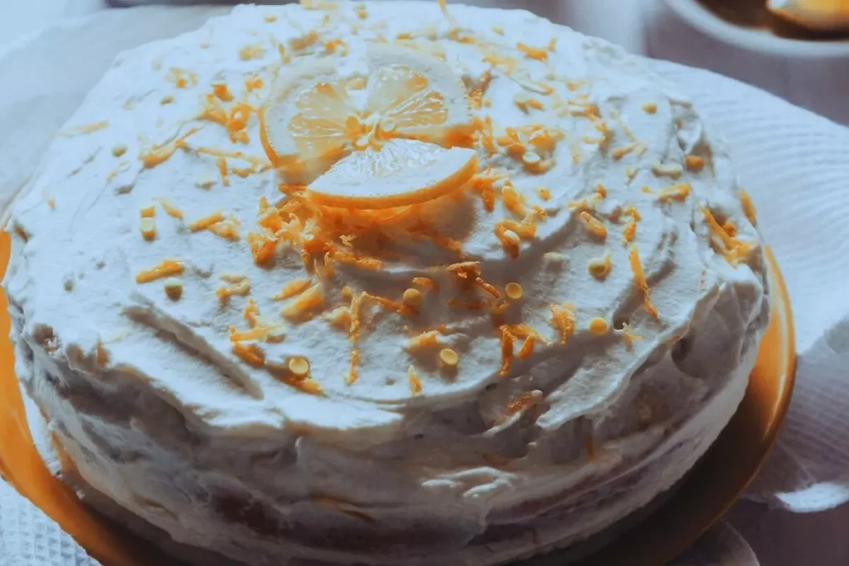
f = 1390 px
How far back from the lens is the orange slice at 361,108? Close to 40.0 centimeters.
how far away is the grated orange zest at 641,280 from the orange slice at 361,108 That's roughly 9.7 centimeters.
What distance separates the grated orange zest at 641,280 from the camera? Roughly 36.3 centimeters.
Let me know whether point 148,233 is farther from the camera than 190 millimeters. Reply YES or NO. YES
